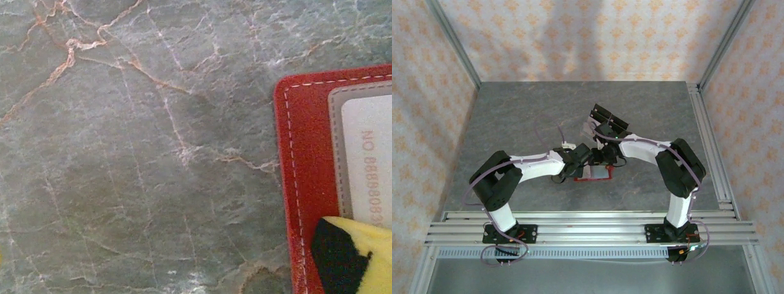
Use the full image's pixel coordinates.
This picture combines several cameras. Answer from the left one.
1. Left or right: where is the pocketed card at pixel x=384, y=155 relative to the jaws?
right
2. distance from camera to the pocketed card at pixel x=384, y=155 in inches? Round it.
3
